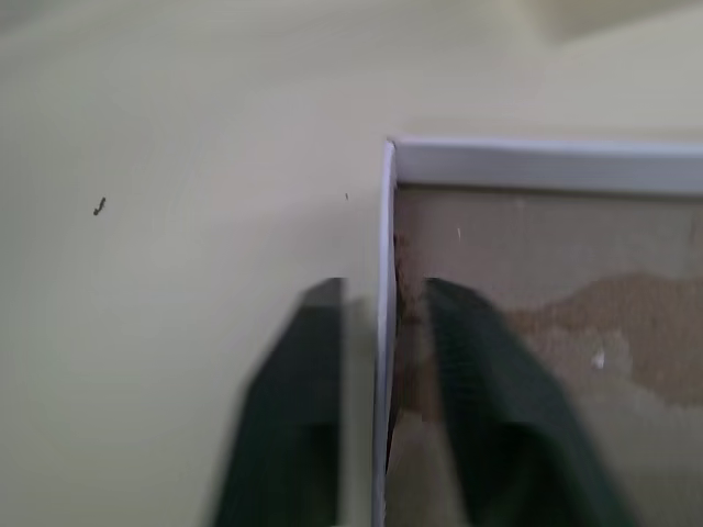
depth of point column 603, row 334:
4 inches
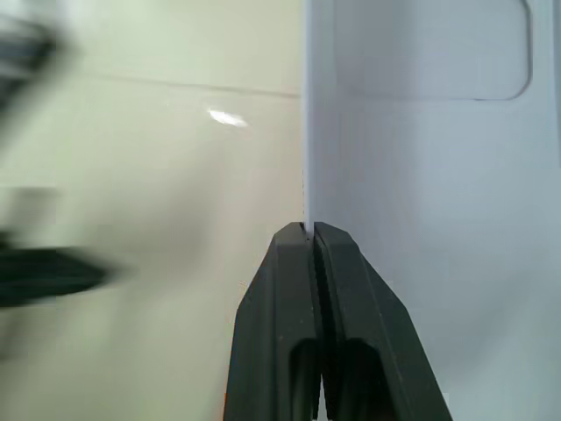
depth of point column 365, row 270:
3 inches
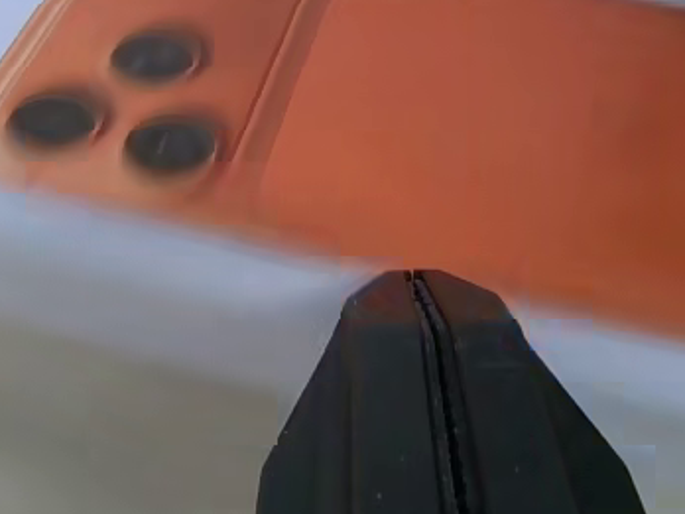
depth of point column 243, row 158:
4 inches
